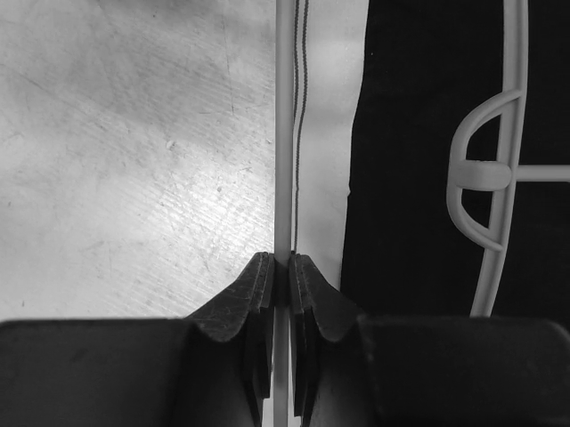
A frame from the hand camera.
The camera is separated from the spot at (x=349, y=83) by 18.2 centimetres.
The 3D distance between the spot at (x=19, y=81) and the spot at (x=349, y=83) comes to 19.5 centimetres.
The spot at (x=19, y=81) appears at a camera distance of 20.8 centimetres.
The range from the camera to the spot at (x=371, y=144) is 18.1 centimetres.
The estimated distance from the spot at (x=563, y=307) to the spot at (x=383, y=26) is 16.8 centimetres.
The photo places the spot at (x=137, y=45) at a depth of 19.5 centimetres.
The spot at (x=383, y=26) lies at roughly 17.3 centimetres from the camera.
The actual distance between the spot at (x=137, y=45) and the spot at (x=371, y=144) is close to 14.1 centimetres.
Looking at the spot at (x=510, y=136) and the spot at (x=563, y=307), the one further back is the spot at (x=563, y=307).
